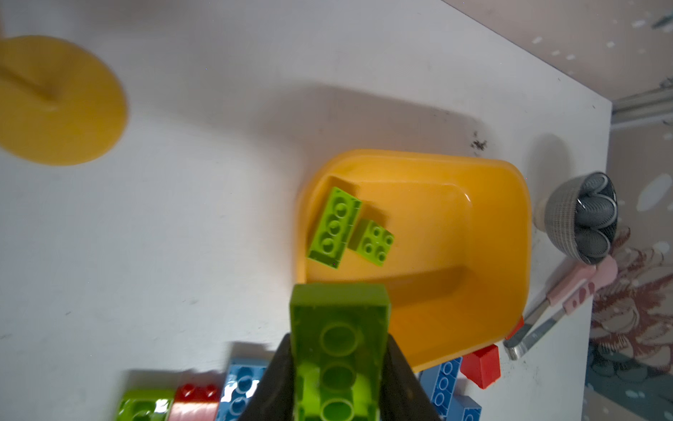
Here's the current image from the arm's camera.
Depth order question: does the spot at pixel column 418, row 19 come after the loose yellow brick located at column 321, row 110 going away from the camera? Loose yellow brick not visible
Depth to the green brick located at column 340, row 306, please. 7.3 cm
what depth is the spot at pixel column 158, row 111 at 17.6 cm
So how far away from us is the spot at pixel column 469, row 196 in this picture? 29.0 cm
